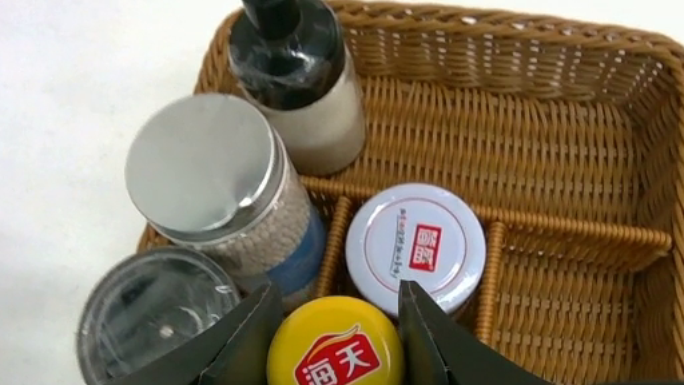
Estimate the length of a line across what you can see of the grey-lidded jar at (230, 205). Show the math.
True size ≈ 5.0 cm
Edge pixels: (200, 249), (278, 137)
Size in pixels = √((278 − 200)² + (249 − 137)²) = 136 px
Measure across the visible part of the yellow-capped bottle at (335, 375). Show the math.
True size ≈ 3.0 cm
Edge pixels: (267, 378), (402, 373)
Size in pixels = √((402 − 267)² + (378 − 373)²) = 135 px
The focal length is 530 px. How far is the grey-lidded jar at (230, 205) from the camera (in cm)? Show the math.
Distance from the camera = focal length × true size / size in pixels = 530 × 5.0 / 136 = 19.5 cm
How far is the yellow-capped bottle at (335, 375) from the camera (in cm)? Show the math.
Distance from the camera = focal length × true size / size in pixels = 530 × 3.0 / 135 = 11.8 cm
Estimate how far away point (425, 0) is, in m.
0.403
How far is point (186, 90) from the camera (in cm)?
39.8
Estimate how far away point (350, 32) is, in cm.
34.2
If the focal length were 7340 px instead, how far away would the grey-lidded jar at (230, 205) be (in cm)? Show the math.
Distance from the camera = focal length × true size / size in pixels = 7340 × 5.0 / 136 = 269.9 cm
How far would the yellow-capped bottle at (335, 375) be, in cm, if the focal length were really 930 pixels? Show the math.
Distance from the camera = focal length × true size / size in pixels = 930 × 3.0 / 135 = 20.7 cm
